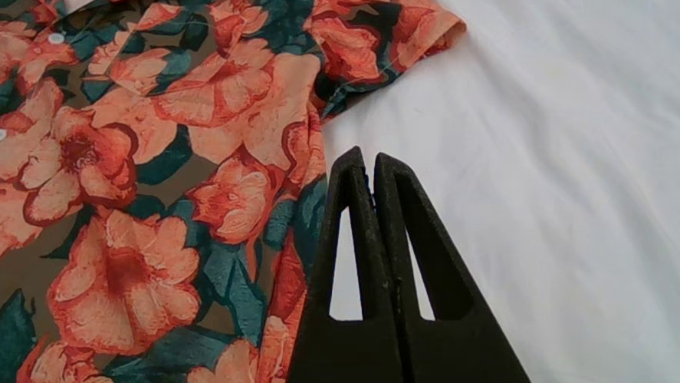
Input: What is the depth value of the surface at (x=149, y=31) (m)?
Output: 0.425 m
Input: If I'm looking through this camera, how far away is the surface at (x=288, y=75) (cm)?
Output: 37.0 cm
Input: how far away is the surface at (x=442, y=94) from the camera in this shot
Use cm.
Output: 38.7 cm
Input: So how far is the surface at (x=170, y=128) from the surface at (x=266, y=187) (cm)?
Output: 9.6 cm
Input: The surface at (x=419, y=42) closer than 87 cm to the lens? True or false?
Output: True
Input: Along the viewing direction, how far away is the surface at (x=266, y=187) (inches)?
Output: 13.3 in
